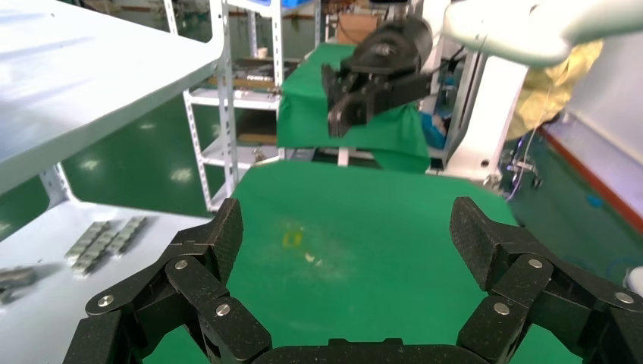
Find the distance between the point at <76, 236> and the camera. about 69.5 cm
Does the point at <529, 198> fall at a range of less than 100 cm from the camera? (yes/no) no
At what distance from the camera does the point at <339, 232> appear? about 60.2 cm
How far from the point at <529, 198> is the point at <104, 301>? about 260.1 cm
